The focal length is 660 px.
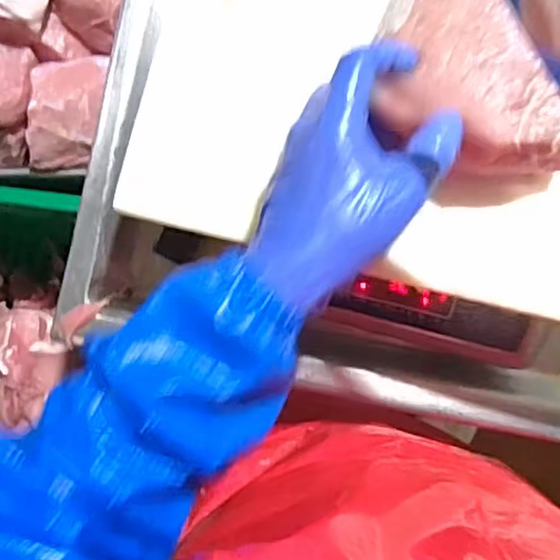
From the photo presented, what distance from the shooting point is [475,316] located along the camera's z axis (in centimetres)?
49.3

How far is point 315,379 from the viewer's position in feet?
1.740

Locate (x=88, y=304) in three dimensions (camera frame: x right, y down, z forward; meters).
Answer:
(-0.158, 0.020, 0.541)

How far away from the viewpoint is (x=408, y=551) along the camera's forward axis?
0.269 metres

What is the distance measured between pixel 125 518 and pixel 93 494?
0.023m

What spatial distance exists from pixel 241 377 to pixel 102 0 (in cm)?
48.2

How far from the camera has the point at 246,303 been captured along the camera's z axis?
322 millimetres

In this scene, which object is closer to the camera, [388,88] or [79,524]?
[79,524]

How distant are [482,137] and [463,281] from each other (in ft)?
0.301

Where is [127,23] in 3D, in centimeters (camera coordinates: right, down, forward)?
(-13.2, -22.2, 55.1)

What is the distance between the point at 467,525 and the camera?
0.305 m

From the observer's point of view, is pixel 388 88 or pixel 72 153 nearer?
pixel 388 88

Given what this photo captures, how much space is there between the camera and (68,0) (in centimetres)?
63.0

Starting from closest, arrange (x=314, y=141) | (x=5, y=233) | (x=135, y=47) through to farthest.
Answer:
1. (x=314, y=141)
2. (x=135, y=47)
3. (x=5, y=233)

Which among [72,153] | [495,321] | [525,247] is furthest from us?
[72,153]

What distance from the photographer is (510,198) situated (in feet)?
1.349

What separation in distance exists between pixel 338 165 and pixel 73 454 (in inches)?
7.71

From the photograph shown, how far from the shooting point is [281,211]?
0.342 meters

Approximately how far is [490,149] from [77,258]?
0.340 meters

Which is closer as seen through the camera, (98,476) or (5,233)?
(98,476)

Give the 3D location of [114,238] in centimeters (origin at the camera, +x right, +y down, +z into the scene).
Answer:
(-13.9, -3.5, 54.7)

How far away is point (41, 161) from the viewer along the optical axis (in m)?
0.689

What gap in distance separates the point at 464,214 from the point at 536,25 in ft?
0.568
